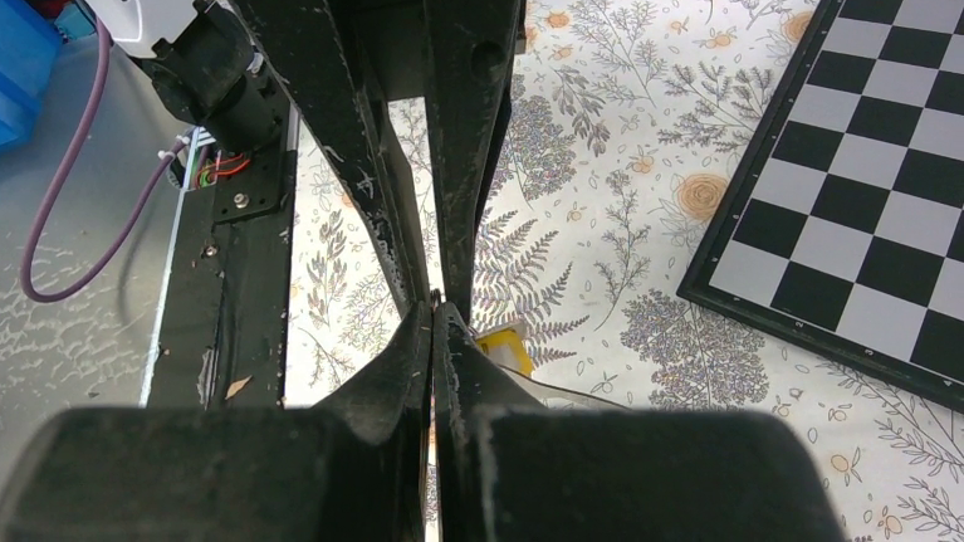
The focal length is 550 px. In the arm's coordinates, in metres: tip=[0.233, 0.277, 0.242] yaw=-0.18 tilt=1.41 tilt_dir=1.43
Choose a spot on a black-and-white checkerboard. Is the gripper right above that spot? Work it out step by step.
Black-and-white checkerboard: pixel (828, 262)
Spot straight below the gripper: (536, 456)
Gap right in the picture ≈ 0.191 m
Gap up in the picture ≈ 0.100 m
Picture right, in the arm's axes = (cos(yaw), sin(yaw)) = (cos(-0.18), sin(-0.18)) = (0.984, -0.179)
Picture up, in the arm's axes = (-sin(yaw), cos(yaw)) = (0.179, 0.984)
Move = gap right × picture right + gap up × picture up = 0.191 × (0.984, -0.179) + 0.100 × (0.179, 0.984) = (0.206, 0.064) m
Target = tip + move = (0.233, 0.277) + (0.206, 0.064) = (0.439, 0.341) m
Distance to move = √(0.206² + 0.064²) = 0.216 m
Lined up (within 0.02 m)? 0.216 ≥ 0.02, so no
